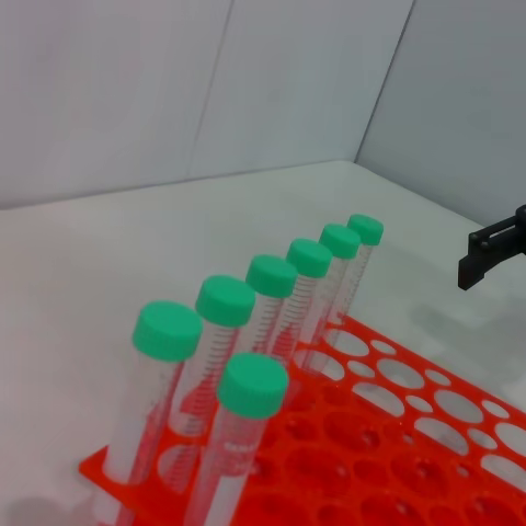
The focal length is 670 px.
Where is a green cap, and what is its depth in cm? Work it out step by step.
Position in the image: (252, 389)
Edges: (222, 375), (283, 395)
Span in the image = √((283 − 222)² + (395 − 375)²) = 64 px
Actual span ≈ 1.9 cm
Distance from the camera = focal length × actual span ÷ span in the image = 670 × 1.9 ÷ 64 = 19.9 cm
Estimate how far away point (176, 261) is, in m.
0.499
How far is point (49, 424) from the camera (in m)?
0.310
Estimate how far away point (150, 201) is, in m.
0.583
